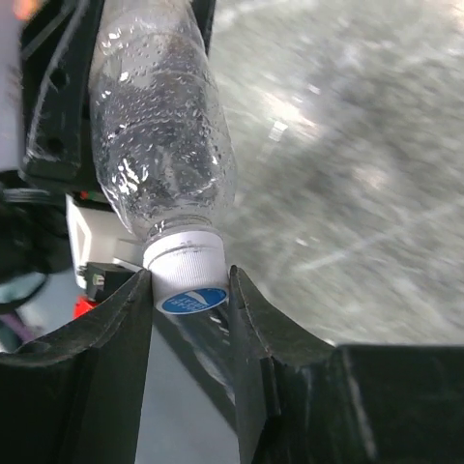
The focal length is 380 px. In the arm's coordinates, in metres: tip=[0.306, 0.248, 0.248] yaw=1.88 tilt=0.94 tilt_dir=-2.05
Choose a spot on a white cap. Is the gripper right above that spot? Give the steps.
White cap: pixel (187, 261)
Spot straight below the gripper: (397, 198)
Gap right in the picture ≈ 0.009 m (as if seen from straight overhead; perspective puts the point's pixel left of the landing spot)
Gap up in the picture ≈ 0.011 m (as if seen from straight overhead; perspective puts the point's pixel below the landing spot)
Picture right, in the arm's axes = (cos(yaw), sin(yaw)) = (cos(1.88), sin(1.88)) = (-0.304, 0.953)
Picture up, in the arm's axes = (-sin(yaw), cos(yaw)) = (-0.953, -0.304)
Move = gap right * picture right + gap up * picture up = 0.009 * (-0.304, 0.953) + 0.011 * (-0.953, -0.304) = (-0.013, 0.005) m
Goal = tip + move = (0.306, 0.248) + (-0.013, 0.005) = (0.293, 0.253) m
Distance to move = sqrt((-0.013)^2 + 0.005^2) = 0.014 m
Lined up (within 0.02 m)? 0.014 < 0.02, so yes
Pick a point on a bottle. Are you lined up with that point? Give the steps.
Bottle: pixel (162, 152)
Spot straight below the gripper: (397, 198)
Gap right in the picture ≈ -0.011 m
Gap up in the picture ≈ 0.048 m
Picture right, in the arm's axes = (cos(yaw), sin(yaw)) = (cos(1.88), sin(1.88)) = (-0.304, 0.953)
Picture up, in the arm's axes = (-sin(yaw), cos(yaw)) = (-0.953, -0.304)
Move = gap right * picture right + gap up * picture up = -0.011 * (-0.304, 0.953) + 0.048 * (-0.953, -0.304) = (-0.042, -0.025) m
Goal = tip + move = (0.306, 0.248) + (-0.042, -0.025) = (0.264, 0.223) m
Distance to move = sqrt((-0.042)^2 + (-0.025)^2) = 0.049 m
Lined up (within 0.02 m)? 0.049 >= 0.02, so no
